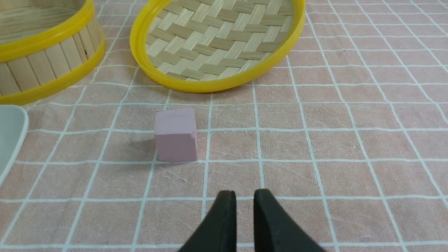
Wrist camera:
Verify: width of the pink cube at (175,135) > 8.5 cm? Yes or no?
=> no
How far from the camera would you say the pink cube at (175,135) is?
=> I'd say 0.262 m.
